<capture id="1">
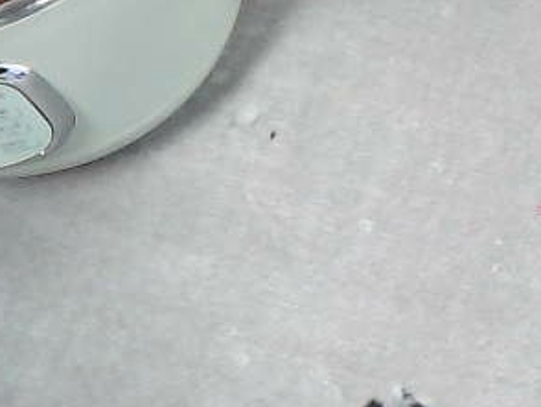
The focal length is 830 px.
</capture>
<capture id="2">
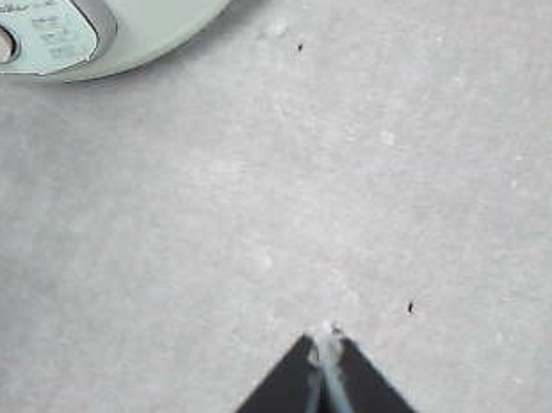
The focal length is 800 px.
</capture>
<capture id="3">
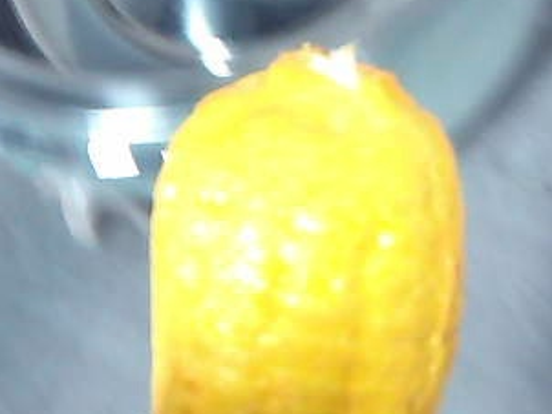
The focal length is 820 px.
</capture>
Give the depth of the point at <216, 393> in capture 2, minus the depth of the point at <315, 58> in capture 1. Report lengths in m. -0.082 meters
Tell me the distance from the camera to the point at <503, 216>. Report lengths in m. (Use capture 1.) 0.440 meters
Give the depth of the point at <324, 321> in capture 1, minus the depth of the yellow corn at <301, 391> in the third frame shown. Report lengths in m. 0.339 meters
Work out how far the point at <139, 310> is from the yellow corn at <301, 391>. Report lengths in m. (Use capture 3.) 0.270 meters
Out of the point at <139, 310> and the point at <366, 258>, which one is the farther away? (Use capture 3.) the point at <139, 310>
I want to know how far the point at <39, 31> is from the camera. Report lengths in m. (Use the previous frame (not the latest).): 0.392 meters
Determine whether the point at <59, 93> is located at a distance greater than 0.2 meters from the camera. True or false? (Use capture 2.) true
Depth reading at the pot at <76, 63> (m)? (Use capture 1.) 0.390 meters
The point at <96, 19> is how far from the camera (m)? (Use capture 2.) 0.392 meters
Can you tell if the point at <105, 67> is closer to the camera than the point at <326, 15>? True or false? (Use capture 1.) true
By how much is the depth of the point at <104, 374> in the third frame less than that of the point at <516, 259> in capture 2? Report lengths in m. 0.063 meters
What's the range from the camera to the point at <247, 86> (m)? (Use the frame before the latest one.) 0.465 meters
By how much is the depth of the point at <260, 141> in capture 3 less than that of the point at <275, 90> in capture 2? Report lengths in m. 0.370 meters
